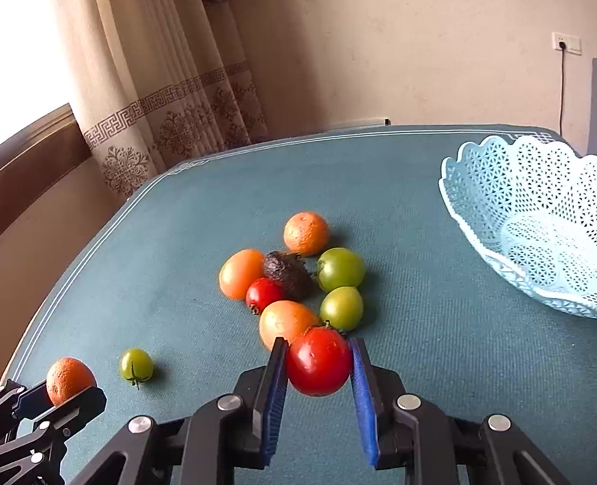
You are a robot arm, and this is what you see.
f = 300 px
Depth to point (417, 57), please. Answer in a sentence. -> Relative to the camera, point (417, 57) sits at a depth of 1071 mm.
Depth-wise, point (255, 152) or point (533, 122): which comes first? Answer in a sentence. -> Point (255, 152) and point (533, 122) differ in depth, and the closer of them is point (255, 152).
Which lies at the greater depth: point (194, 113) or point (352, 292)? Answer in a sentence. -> Seen from the camera, of point (194, 113) and point (352, 292) the further one is point (194, 113).
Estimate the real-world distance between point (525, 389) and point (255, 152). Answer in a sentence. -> From point (525, 389) to point (255, 152) it is 522 mm.
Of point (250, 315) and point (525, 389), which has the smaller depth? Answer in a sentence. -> Between point (250, 315) and point (525, 389), the one that comes first in depth is point (525, 389).
